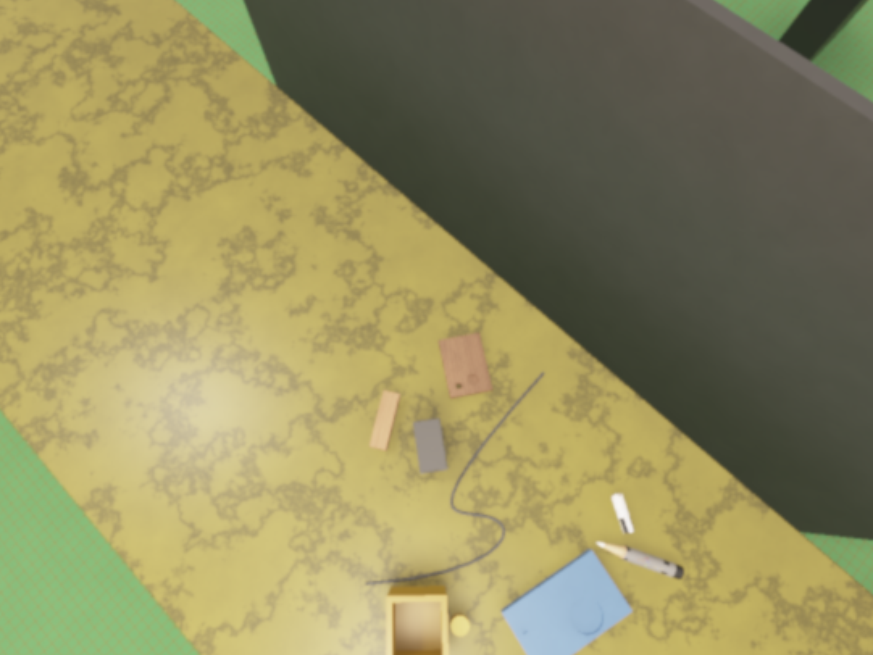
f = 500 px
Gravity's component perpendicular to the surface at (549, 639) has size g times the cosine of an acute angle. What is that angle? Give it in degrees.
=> 0 degrees.
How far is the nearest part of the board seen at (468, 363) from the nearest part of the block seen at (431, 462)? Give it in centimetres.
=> 3.8 cm.
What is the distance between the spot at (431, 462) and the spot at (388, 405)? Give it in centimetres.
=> 10.4 cm.
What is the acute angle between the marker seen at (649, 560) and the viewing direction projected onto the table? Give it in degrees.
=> 72 degrees.
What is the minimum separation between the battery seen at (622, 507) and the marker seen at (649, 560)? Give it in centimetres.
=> 1.5 cm.
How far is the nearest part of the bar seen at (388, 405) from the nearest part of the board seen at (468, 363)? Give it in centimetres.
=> 7.0 cm.
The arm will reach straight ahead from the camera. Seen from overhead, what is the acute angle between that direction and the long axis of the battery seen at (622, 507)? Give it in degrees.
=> 15 degrees.
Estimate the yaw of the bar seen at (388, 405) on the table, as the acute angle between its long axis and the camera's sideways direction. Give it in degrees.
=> 77 degrees.
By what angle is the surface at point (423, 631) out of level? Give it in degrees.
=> 0 degrees.
